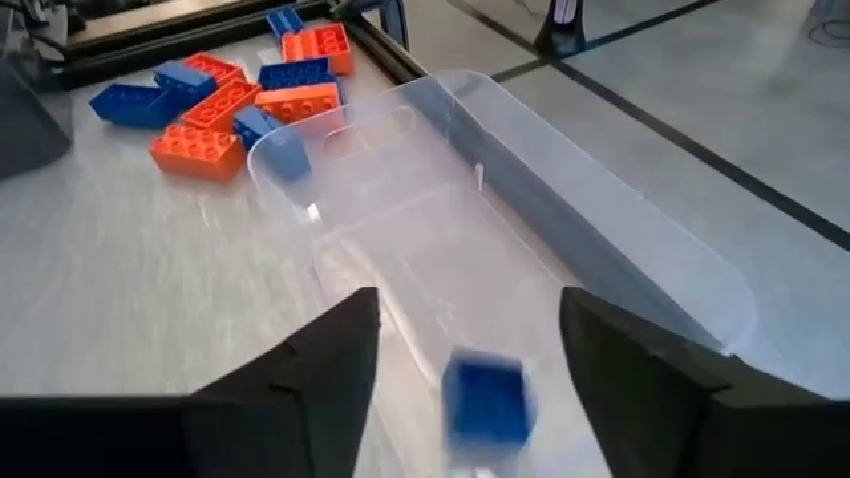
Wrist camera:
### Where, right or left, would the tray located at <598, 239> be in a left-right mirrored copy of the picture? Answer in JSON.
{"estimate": "left"}

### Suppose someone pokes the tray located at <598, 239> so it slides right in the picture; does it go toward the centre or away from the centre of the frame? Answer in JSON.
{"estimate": "away from the centre"}

